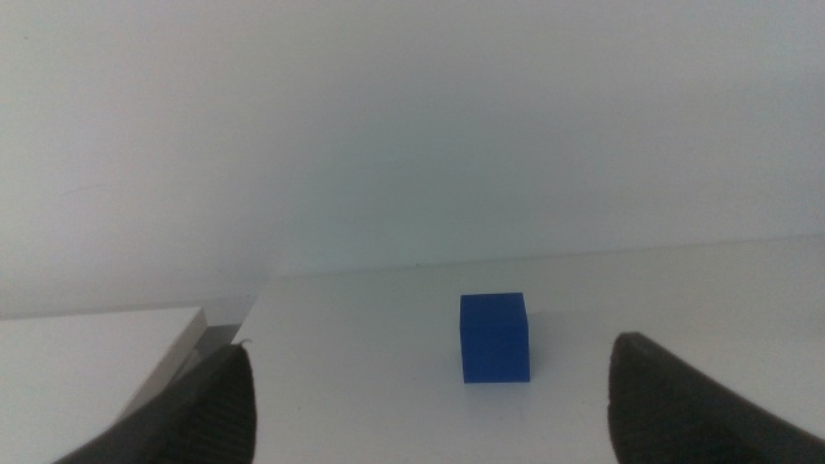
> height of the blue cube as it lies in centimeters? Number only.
5.2
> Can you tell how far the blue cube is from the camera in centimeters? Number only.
42.8
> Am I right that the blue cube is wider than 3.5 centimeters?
yep
